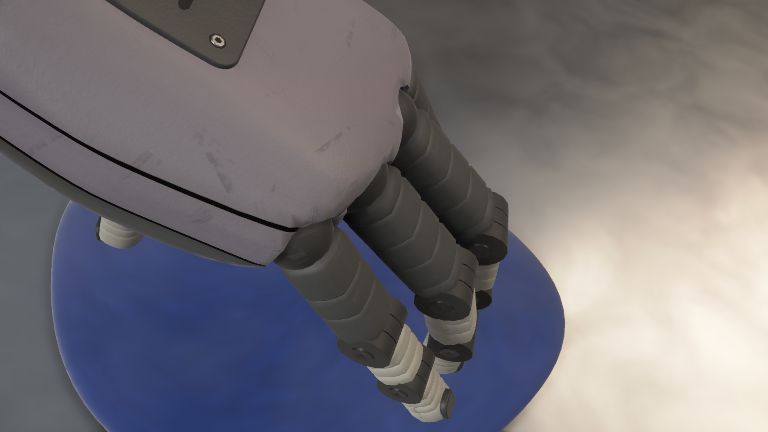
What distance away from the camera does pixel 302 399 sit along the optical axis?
26.8 cm

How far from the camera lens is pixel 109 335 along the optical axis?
27.4cm

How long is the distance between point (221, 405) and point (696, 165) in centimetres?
31.5

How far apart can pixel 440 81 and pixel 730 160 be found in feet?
0.63

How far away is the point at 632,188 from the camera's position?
0.38 metres

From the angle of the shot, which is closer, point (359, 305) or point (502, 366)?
point (359, 305)

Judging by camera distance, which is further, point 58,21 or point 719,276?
point 719,276

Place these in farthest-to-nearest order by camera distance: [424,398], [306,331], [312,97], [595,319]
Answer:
1. [595,319]
2. [306,331]
3. [424,398]
4. [312,97]

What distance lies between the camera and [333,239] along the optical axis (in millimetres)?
132

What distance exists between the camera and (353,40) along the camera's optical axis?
143 mm

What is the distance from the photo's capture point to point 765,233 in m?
0.37

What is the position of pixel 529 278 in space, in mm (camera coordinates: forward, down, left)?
(329, 32, -76)

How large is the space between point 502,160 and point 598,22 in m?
0.17

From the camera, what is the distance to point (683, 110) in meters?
0.43

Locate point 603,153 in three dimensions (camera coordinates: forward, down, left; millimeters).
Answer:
(398, -39, -138)

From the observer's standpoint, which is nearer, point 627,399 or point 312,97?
point 312,97

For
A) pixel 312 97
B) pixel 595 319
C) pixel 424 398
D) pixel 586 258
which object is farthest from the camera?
pixel 586 258

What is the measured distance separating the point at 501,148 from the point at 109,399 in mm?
258

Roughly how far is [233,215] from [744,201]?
1.181 feet

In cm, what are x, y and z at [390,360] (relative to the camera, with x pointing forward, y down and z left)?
(14.9, 3.4, -0.2)

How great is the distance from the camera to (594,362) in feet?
1.02

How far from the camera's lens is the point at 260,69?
12.2cm

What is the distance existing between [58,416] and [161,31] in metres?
0.23
